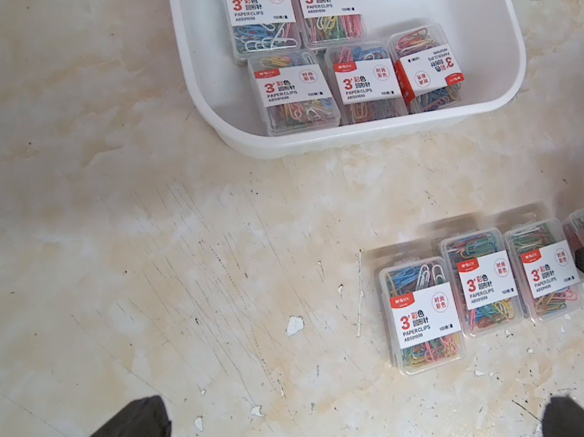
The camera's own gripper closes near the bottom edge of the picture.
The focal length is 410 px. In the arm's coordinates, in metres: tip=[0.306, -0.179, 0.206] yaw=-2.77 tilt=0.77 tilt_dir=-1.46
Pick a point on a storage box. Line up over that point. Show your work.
Storage box: pixel (181, 9)
Spot straight below the gripper: (274, 355)
Gap right in the image ≈ -0.069 m
Gap up in the image ≈ 0.189 m
Image right, in the arm's axes = (cos(yaw), sin(yaw)) = (cos(-2.77), sin(-2.77)) = (-0.932, -0.363)
Image up, in the arm's axes = (-sin(yaw), cos(yaw)) = (0.363, -0.932)
Move = gap right · image right + gap up · image up = -0.069 · (-0.932, -0.363) + 0.189 · (0.363, -0.932) = (0.133, -0.151) m
Goal = tip + move = (0.306, -0.179) + (0.133, -0.151) = (0.439, -0.330) m
Length of the move = √(0.133² + (-0.151)²) = 0.201 m
Already lined up (within 0.02 m)? 0.201 ≥ 0.02, so no
